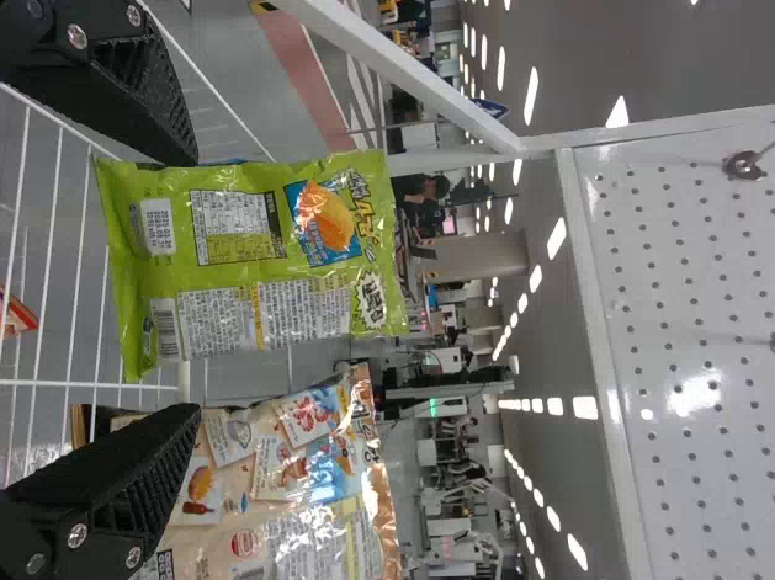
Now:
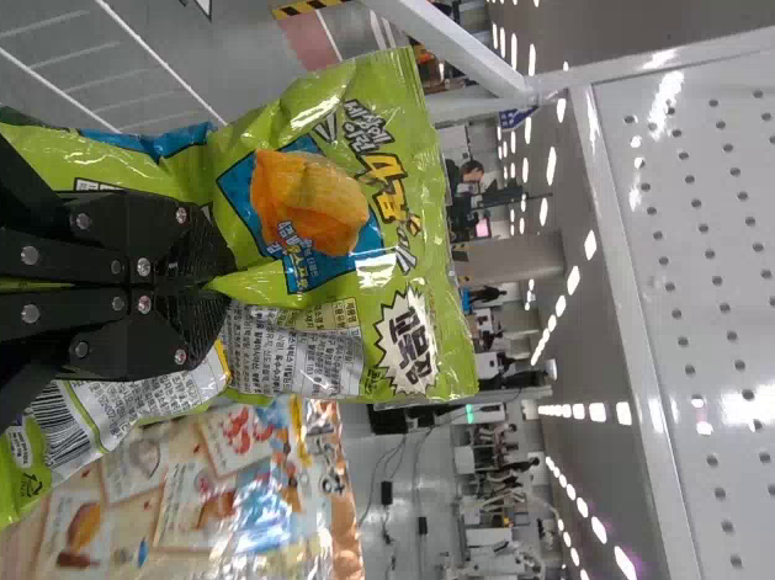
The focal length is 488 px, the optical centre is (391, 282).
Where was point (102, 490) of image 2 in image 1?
[211, 457]
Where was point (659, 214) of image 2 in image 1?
[620, 253]
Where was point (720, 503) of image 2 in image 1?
[656, 466]
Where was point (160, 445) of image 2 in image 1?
[250, 424]
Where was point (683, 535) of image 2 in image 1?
[629, 488]
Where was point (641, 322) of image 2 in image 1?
[604, 334]
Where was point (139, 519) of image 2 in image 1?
[240, 478]
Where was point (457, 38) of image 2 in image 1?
[476, 116]
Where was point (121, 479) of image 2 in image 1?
[224, 449]
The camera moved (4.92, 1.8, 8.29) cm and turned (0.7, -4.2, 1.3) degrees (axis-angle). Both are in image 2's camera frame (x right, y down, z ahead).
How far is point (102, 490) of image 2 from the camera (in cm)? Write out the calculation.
In image 1: (211, 457)
Lens distortion: small
Without the rotation = (211, 457) rotated by (-0.7, 4.2, -1.3) degrees = (254, 463)
Disparity in x = 254 - 102 = 152 px
Pixels from centre = 254 - 391 = -137 px
Depth = (focal length * move right - pixels from centre * move ahead) / disparity = (488 * 4.92 - (-137) * 8.29) / 152 = (2400.96 - (-1135.73)) / 152 = 3536.69 / 152 = 23.3 cm
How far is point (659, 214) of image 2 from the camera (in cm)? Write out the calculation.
In image 1: (620, 253)
Lens distortion: small
Without the rotation = (620, 253) rotated by (-0.7, 4.2, -1.3) degrees = (664, 252)
Disparity in y = 252 - 214 = 38 px
Pixels from centre = 252 - 282 = -30 px
Depth = (focal length * move down - pixels from centre * move ahead) / disparity = (488 * 1.8 - (-30) * 8.29) / 38 = (878.4 - (-248.7)) / 38 = 1127.1 / 38 = 29.7 cm
